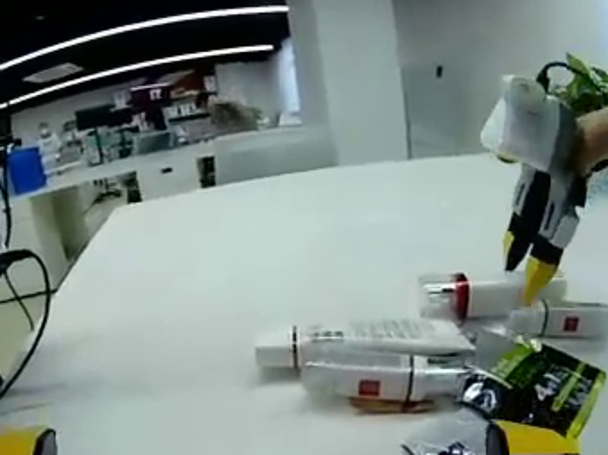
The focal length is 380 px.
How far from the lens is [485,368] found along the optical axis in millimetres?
273

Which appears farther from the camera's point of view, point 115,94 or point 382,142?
point 115,94

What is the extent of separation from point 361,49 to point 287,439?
2909mm

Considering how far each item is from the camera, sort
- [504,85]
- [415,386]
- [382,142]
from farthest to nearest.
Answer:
[382,142] > [504,85] > [415,386]

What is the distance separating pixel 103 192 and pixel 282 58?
3.25 m

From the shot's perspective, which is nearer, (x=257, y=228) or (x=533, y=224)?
(x=533, y=224)

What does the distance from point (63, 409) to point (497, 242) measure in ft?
1.98

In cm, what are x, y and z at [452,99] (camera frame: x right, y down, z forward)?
(128.9, -111.5, 295.9)

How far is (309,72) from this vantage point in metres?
2.90

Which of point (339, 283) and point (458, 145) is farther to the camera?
point (458, 145)

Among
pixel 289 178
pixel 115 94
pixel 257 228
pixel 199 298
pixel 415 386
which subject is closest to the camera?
pixel 415 386

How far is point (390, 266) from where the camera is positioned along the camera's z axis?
49.4cm

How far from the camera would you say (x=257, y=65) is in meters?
5.40

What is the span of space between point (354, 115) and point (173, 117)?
273.8cm

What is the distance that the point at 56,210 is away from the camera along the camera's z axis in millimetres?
2492

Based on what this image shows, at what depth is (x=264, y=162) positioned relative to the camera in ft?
4.36

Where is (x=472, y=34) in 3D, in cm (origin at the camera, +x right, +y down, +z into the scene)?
(137.6, -156.3, 254.6)

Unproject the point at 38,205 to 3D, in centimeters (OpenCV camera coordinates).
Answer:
(-182.2, -20.8, 216.2)

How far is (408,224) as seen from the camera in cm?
64.8

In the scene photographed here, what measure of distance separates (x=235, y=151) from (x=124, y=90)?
4669 millimetres

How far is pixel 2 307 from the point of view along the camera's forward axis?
81.01 inches

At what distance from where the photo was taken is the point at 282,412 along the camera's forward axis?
258mm

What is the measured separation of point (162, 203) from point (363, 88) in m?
2.20
